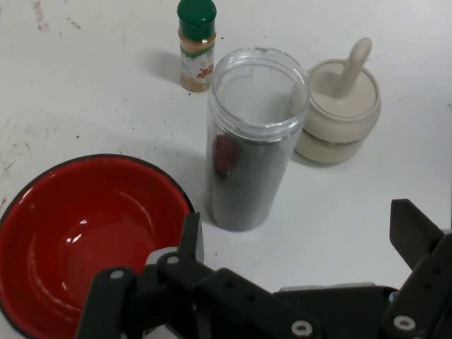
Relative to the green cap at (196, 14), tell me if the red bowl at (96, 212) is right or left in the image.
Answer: left
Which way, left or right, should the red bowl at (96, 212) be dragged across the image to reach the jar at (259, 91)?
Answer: right
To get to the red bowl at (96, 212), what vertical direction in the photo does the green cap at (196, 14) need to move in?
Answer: down
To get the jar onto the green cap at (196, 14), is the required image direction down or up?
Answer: up
